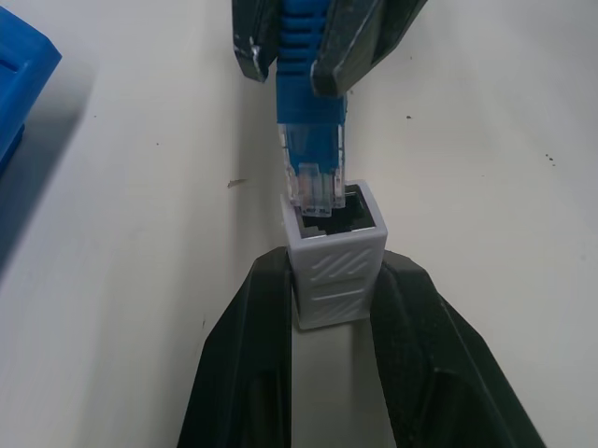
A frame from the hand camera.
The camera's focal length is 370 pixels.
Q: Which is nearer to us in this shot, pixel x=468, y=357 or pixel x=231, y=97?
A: Pixel x=468, y=357
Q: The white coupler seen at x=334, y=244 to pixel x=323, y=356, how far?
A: 0.034 m
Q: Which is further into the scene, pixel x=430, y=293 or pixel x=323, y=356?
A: Pixel x=323, y=356
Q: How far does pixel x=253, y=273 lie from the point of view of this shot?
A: 0.079 m
